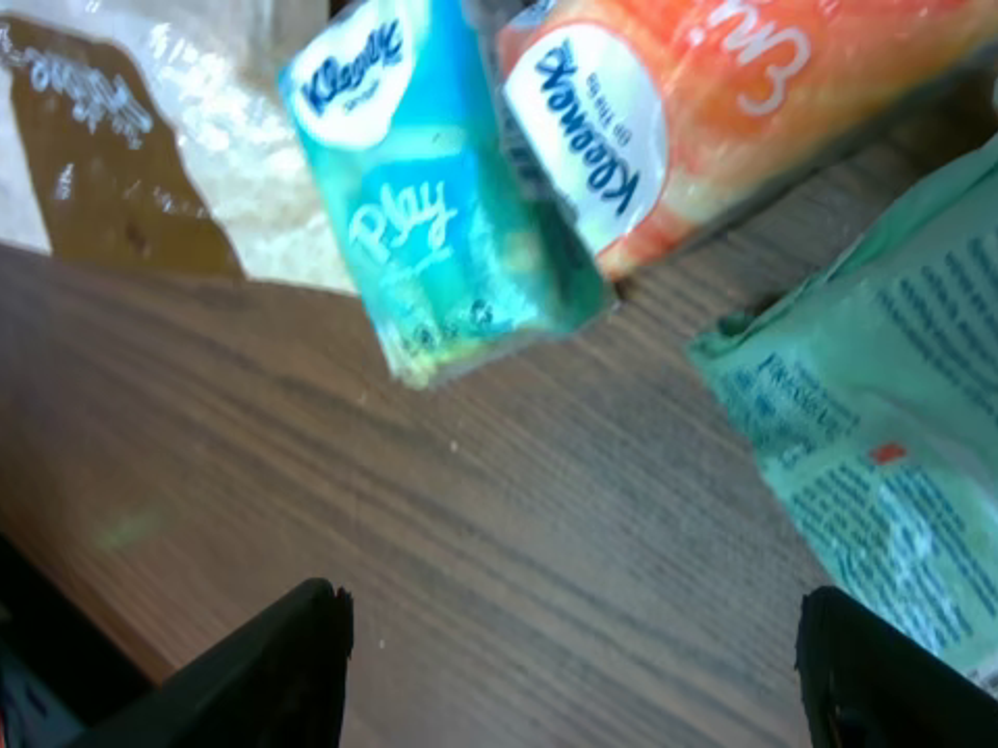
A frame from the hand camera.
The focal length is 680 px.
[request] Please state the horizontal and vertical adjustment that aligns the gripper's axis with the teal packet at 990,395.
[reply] It's 57 millimetres right and 29 millimetres up.
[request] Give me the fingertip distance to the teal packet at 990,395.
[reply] 65 millimetres away.
